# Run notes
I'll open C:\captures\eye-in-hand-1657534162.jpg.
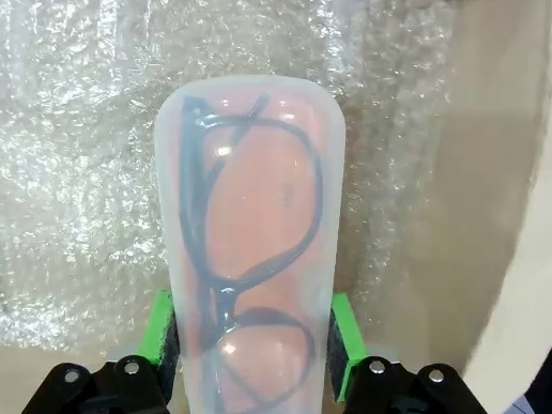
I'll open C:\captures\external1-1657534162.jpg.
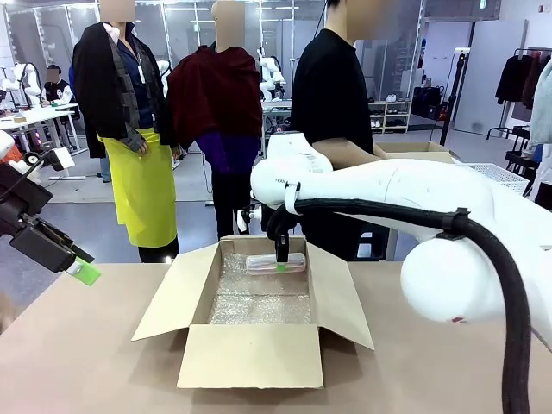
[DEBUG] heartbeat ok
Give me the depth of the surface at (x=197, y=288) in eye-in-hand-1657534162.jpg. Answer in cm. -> 12.4 centimetres
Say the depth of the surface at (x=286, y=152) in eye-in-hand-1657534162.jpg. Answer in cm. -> 11.7 centimetres
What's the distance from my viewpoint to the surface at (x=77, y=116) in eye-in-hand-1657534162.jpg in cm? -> 17.3 centimetres
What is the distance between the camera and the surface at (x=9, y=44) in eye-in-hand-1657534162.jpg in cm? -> 15.5 centimetres
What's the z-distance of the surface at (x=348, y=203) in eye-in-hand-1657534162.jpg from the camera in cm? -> 18.7 centimetres
